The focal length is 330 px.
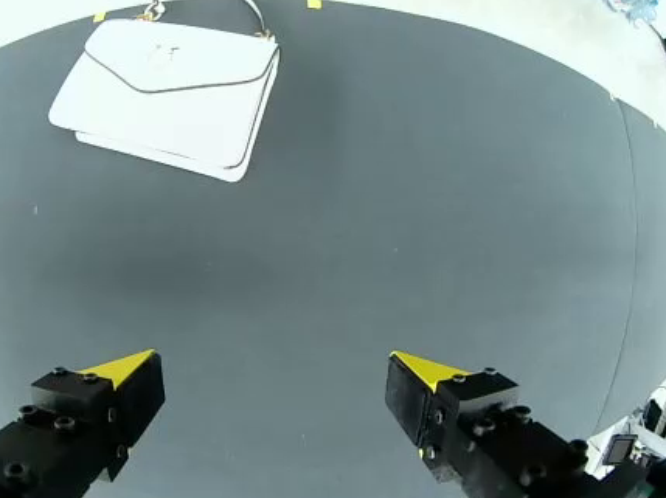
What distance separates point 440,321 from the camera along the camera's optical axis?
349 mm

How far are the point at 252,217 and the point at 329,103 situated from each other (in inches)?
5.65

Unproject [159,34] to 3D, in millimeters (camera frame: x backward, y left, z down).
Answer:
(-226, 151, -202)

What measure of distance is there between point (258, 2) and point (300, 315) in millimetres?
359

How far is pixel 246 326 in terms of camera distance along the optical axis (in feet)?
1.024

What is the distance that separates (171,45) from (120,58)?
0.171 ft

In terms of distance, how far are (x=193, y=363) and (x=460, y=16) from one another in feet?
1.791

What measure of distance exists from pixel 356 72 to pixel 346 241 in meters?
0.184

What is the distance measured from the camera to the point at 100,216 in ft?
0.918

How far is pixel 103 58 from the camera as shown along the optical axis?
215mm

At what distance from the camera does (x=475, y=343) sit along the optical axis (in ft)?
1.180

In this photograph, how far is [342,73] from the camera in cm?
31.9

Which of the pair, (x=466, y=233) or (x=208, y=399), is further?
(x=466, y=233)

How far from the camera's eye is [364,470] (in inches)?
13.59

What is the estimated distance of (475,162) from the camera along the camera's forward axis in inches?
13.77

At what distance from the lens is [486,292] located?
0.358 m

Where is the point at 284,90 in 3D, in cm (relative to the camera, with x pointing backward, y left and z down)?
(-30.9, 4.4, -16.3)

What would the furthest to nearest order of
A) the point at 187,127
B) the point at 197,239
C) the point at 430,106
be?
the point at 430,106 → the point at 197,239 → the point at 187,127

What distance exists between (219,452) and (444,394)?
1.127ft

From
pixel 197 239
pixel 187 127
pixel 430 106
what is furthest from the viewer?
pixel 430 106

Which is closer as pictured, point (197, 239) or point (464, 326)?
point (197, 239)

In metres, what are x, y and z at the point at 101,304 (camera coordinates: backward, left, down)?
(-0.283, 0.243, 0.062)
